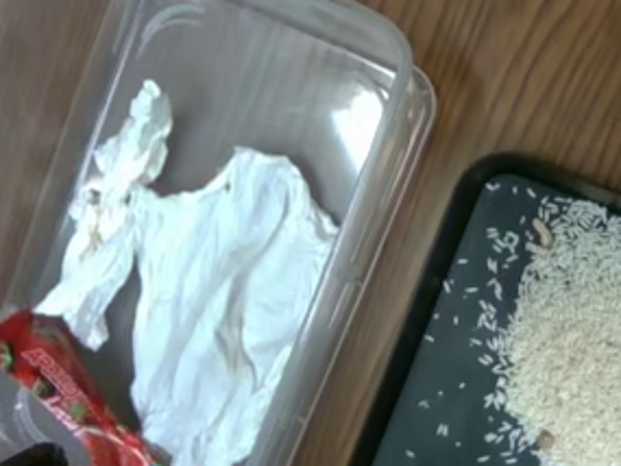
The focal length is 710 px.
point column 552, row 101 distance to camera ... 0.354 m.
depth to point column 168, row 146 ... 0.410 m.
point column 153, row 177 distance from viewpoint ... 0.404 m.
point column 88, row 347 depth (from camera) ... 0.428 m.
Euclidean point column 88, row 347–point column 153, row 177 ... 0.107 m.
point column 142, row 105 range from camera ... 0.400 m.
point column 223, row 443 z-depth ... 0.401 m.
